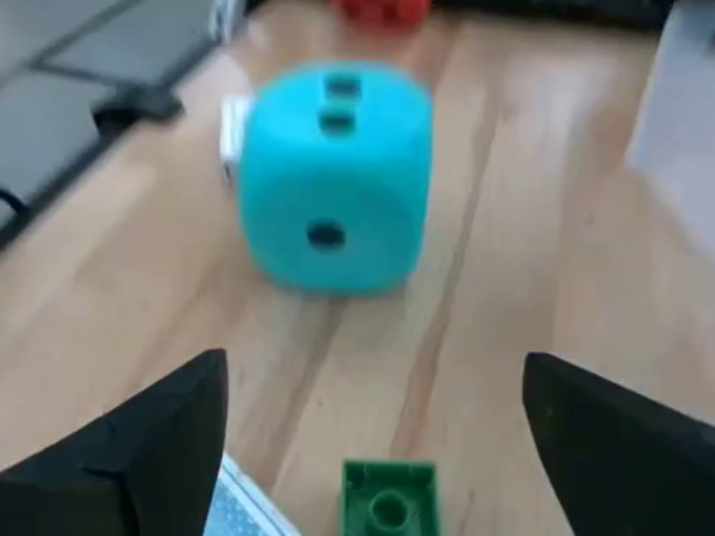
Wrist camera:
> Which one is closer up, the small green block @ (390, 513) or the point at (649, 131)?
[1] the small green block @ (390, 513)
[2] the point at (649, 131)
1
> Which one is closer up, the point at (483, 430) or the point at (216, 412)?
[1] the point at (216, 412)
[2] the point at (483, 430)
1
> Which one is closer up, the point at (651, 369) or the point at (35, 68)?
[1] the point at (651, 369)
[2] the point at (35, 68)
1
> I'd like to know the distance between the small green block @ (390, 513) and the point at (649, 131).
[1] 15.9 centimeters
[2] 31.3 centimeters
2
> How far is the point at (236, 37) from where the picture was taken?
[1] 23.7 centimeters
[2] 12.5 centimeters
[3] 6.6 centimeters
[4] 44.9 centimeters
4
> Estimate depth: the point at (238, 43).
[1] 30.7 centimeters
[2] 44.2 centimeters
2
